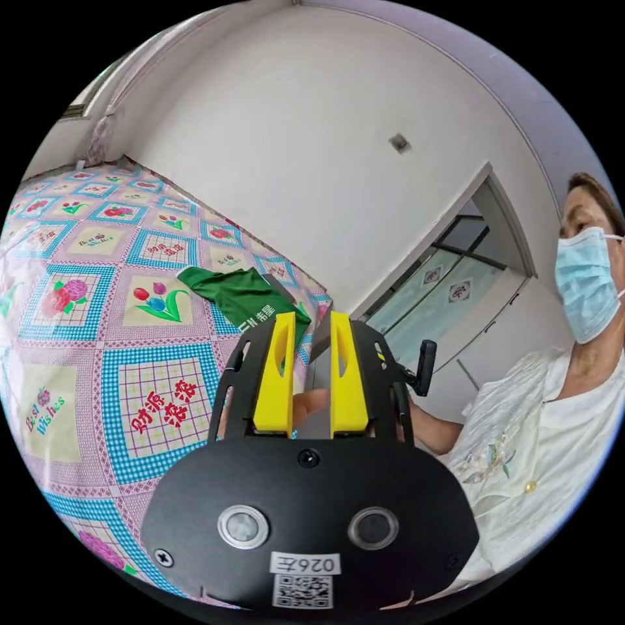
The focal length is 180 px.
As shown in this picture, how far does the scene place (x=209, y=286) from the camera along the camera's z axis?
1.434 feet

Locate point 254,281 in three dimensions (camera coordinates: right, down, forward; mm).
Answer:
(-210, -121, 592)

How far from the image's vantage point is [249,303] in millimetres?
502

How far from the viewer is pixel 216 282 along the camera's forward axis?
461mm

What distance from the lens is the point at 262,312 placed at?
0.512m

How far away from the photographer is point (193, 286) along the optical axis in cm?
39.8

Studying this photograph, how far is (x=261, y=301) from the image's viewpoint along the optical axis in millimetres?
547

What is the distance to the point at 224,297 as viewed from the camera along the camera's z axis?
1.474 ft

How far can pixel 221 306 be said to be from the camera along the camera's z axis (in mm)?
429

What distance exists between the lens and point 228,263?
0.592 m
